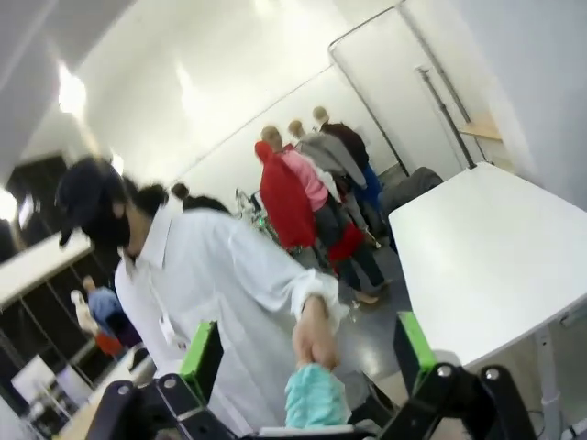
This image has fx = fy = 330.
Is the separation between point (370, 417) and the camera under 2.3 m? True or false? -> true
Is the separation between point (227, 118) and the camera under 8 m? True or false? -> true
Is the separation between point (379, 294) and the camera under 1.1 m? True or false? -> false
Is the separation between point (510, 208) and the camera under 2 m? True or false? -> true
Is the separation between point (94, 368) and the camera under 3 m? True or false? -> false
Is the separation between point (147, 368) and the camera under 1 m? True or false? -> false
